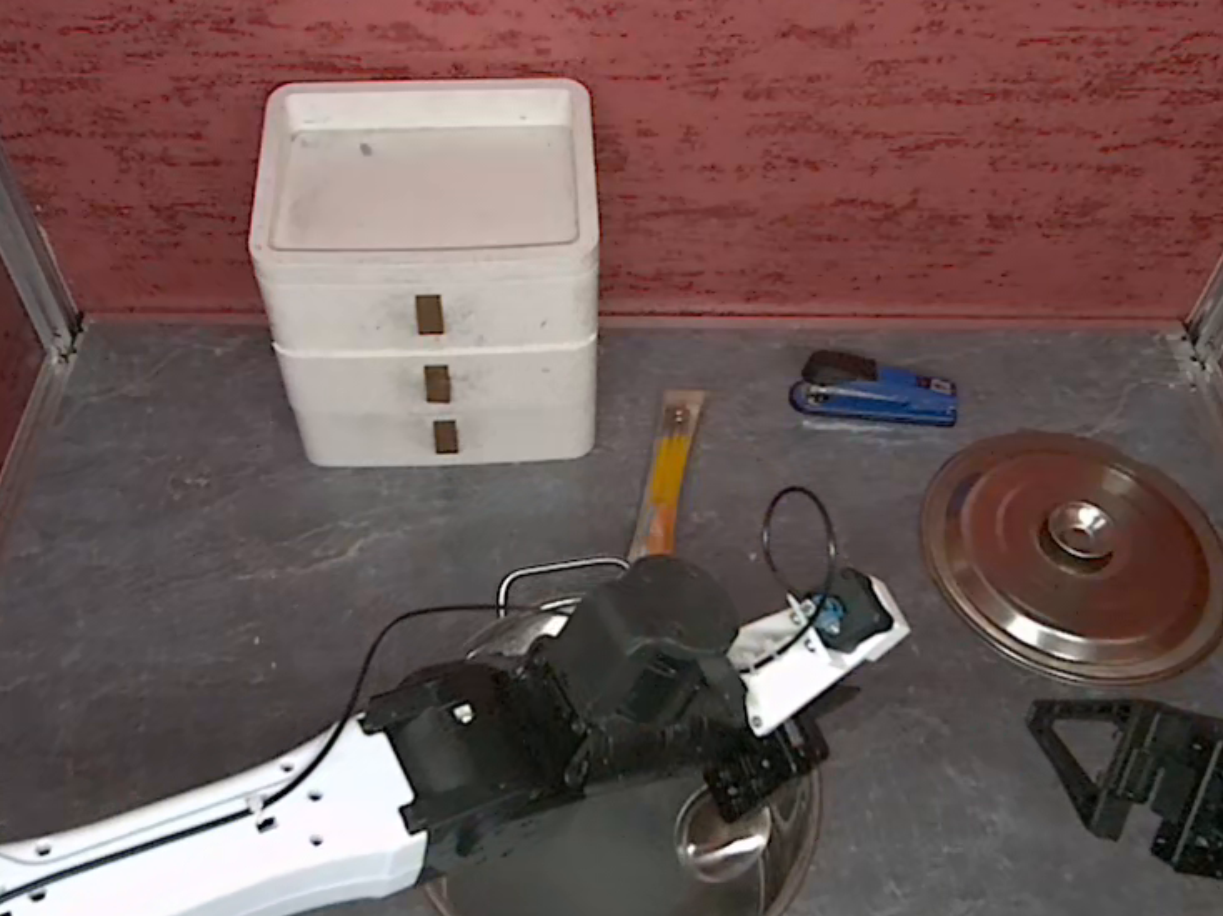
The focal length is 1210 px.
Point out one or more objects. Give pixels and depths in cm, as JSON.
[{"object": "steel pot lid", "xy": [1078, 558], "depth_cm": 103.8}, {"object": "blue black stapler", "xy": [855, 388], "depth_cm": 114.9}, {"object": "white three-drawer storage box", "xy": [425, 255], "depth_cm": 93.1}]
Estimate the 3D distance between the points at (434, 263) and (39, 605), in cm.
45.5
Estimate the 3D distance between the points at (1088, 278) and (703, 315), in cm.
39.2
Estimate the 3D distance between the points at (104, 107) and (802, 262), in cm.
67.4
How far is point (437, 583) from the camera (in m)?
1.04
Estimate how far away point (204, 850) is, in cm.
45.9
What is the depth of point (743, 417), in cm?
116.1
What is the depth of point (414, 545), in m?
1.07
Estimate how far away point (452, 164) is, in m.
1.02
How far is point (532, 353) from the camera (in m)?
1.01
